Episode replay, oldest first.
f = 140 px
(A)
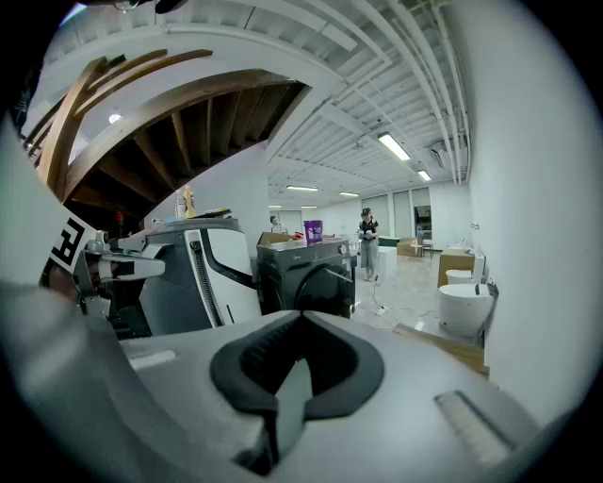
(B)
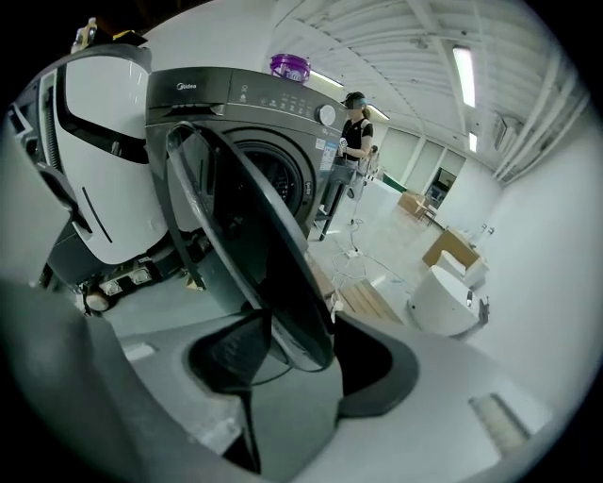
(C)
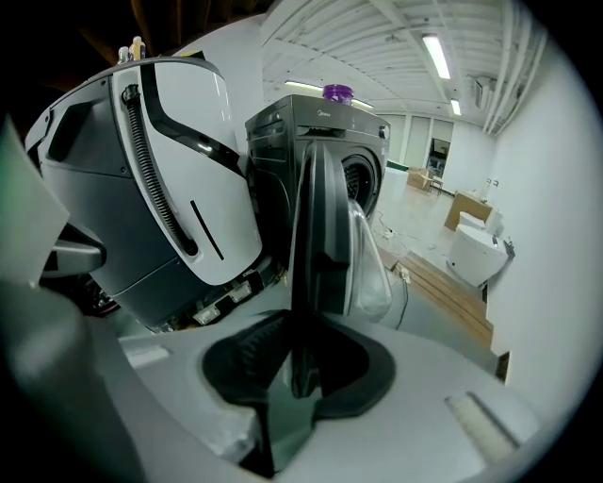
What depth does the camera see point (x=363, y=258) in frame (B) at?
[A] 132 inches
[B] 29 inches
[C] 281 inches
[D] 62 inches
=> D
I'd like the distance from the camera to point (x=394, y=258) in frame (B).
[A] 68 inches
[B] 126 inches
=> A
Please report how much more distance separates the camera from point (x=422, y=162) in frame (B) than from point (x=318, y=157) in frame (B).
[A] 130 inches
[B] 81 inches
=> A
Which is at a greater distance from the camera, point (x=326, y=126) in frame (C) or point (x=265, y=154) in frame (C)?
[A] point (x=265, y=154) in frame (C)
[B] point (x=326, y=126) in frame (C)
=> A
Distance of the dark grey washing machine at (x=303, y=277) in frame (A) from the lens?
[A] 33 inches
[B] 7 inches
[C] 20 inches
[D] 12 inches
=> A
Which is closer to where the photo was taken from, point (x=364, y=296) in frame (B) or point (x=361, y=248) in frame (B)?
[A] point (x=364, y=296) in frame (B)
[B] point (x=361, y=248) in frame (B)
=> A
